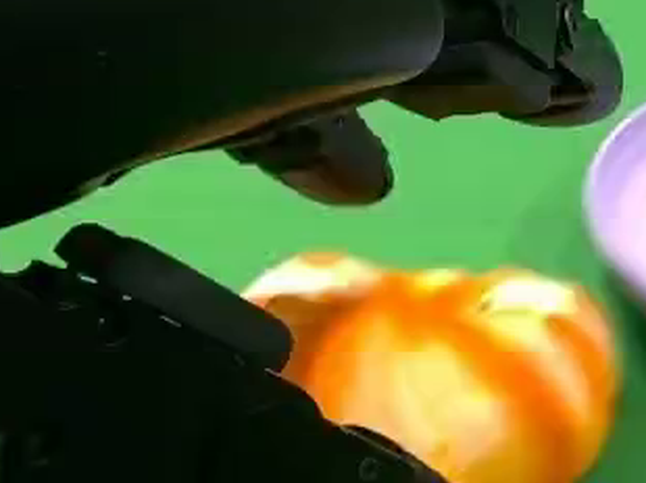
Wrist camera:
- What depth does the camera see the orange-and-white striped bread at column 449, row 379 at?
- 0.163 m
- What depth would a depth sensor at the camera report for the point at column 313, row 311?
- 0.188 m
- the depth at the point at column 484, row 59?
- 0.123 m
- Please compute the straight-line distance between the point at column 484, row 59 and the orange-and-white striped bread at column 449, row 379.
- 0.068 m
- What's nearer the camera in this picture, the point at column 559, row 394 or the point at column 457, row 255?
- The point at column 559, row 394
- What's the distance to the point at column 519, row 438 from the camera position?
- 0.159 m
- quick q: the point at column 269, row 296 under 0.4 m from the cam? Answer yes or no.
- Yes
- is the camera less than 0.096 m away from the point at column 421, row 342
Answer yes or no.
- No
